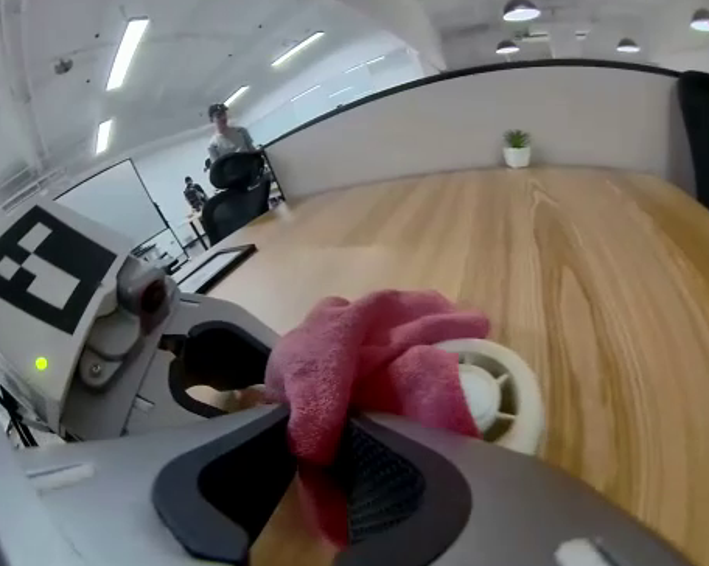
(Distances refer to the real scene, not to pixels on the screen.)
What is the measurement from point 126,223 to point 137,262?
2778 millimetres

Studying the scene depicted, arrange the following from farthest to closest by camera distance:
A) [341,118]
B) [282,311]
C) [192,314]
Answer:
[341,118], [282,311], [192,314]

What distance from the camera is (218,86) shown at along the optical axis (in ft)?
12.864

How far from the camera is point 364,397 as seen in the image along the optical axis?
0.104m

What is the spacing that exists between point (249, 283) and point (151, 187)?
589.5 centimetres

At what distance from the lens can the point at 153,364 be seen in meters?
0.092

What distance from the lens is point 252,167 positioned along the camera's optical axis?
2.845 feet

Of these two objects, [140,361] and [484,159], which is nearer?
[140,361]

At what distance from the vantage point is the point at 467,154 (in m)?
0.567

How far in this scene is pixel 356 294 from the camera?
260mm

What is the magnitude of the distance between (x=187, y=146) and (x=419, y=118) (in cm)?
637.9

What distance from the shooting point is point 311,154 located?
775 mm

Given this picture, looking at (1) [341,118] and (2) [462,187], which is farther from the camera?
(1) [341,118]

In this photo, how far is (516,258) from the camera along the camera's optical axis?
0.763 feet

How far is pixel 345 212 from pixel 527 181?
1.289 feet

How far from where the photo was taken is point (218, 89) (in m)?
4.006

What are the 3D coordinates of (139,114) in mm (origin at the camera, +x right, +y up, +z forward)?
(-4255, 3620, 3030)

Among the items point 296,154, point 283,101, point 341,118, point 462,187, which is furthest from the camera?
point 283,101

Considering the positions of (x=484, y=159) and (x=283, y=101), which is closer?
(x=484, y=159)

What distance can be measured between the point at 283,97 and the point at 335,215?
5967 millimetres

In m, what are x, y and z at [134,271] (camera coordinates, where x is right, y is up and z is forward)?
(-0.114, 0.008, 0.091)

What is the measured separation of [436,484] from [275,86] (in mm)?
6530

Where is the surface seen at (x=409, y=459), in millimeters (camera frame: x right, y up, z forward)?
(19, -55, 63)
